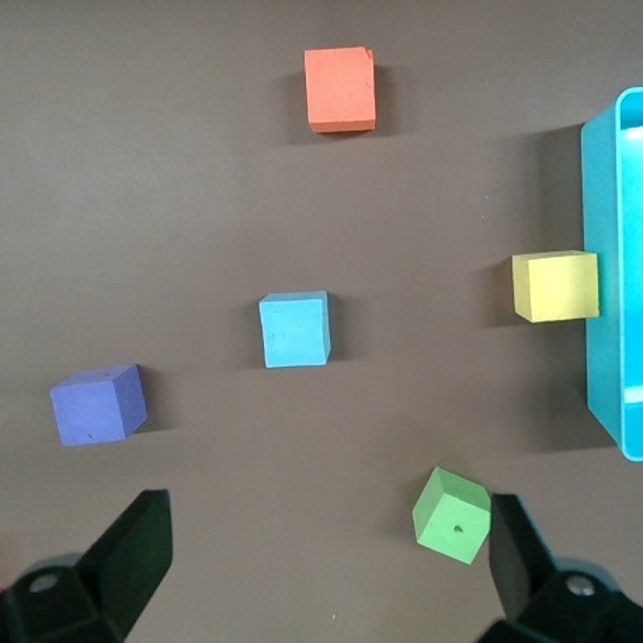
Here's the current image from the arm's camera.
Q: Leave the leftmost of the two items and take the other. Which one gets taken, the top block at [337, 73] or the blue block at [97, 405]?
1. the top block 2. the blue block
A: 1. the top block
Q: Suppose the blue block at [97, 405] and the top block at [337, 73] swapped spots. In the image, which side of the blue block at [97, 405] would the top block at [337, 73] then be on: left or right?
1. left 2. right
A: 1. left
